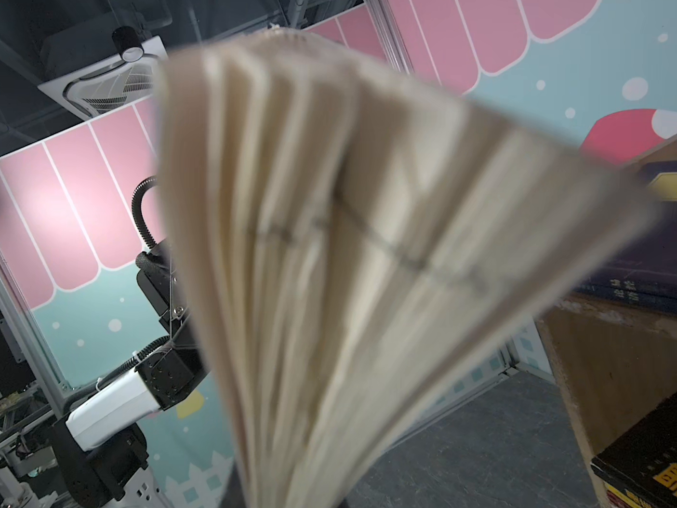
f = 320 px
[request] What is the distance between the camera and the spot at (644,398)? Report lengths in cm. Tell me briefly.
[reply] Looks like 34.0 centimeters.
[request] Which object lies further away from the lens, the spot at (164,372) or the spot at (640,24)? Answer in a sentence.
[reply] The spot at (640,24) lies farther out.
[request] Can you tell me which is farther away, the spot at (60,448) or the spot at (68,241)? Answer in a sentence.
[reply] The spot at (68,241) is the more distant one.
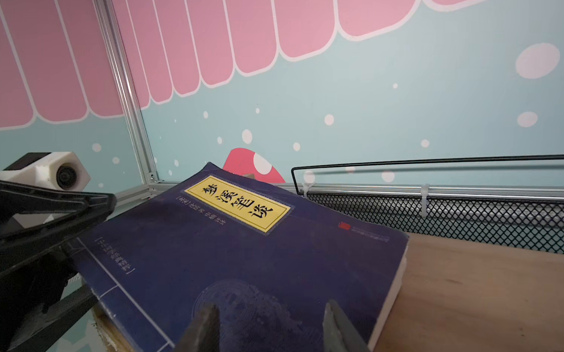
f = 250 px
[request] What is the distance between the camera and the spot at (123,198)? Report lengths in cm. Tell me briefly.
[reply] Looks like 67.5 centimeters.
[request] Which object lies further away from the lens, the spot at (460,48) or the spot at (148,2)? Answer in a sentence.
[reply] The spot at (148,2) lies farther out.
[request] Can you tell me which is farther away, the spot at (128,227) or the spot at (431,317)? Answer in a sentence.
[reply] The spot at (128,227) is the more distant one.
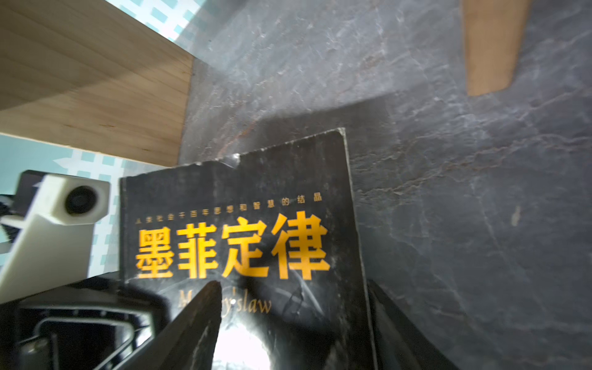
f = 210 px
[request] What is the distance between the camera and the spot at (406,101)? Report lengths in cm. Tell me briefly.
[reply] Looks like 12.0 centimeters.
[request] Which object lies further away from the lens, the spot at (80,179) or the spot at (480,220)? Answer in a sentence.
[reply] The spot at (80,179) lies farther out.
[request] Can you tell me which is farther away, the spot at (166,352) or the spot at (494,328)? Answer in a sentence.
[reply] The spot at (494,328) is the more distant one.
